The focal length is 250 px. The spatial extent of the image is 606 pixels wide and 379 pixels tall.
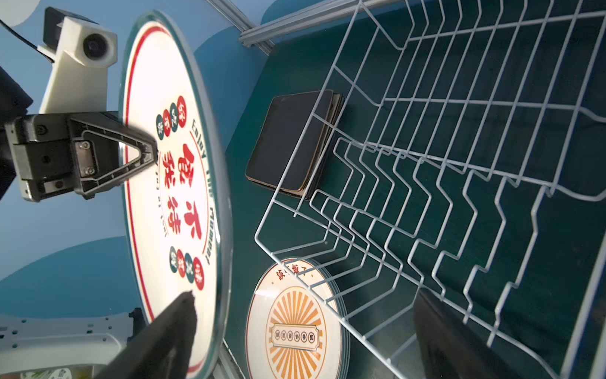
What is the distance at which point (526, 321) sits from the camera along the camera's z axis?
0.26m

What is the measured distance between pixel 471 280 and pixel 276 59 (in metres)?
0.72

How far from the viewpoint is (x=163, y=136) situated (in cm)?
18.6

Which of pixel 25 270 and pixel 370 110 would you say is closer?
pixel 370 110

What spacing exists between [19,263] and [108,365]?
860 millimetres

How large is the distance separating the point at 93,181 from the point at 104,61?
97 mm

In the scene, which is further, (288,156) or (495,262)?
(288,156)

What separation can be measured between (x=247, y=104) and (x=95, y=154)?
635 millimetres

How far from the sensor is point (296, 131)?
0.52 metres

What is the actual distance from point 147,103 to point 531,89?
0.41 metres

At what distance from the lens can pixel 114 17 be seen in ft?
1.93

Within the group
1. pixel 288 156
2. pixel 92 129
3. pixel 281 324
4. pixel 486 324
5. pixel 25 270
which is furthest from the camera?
pixel 25 270

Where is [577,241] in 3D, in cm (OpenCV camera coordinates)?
(25.9, 4.4, 24.8)

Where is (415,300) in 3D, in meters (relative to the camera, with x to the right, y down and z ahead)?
(0.041, 0.037, 0.097)

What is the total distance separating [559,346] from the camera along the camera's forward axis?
24.3cm

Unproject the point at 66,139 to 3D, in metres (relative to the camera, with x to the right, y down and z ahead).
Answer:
(-0.203, -0.040, 0.206)

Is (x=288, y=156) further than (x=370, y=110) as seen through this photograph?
Yes

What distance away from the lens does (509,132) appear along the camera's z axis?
0.30 metres

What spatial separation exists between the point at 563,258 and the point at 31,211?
3.210 ft

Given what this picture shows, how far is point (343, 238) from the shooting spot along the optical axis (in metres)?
0.41

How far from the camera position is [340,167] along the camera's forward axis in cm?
45.6

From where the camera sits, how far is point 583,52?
268 millimetres

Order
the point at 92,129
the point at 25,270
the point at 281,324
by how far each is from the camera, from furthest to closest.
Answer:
the point at 25,270, the point at 281,324, the point at 92,129
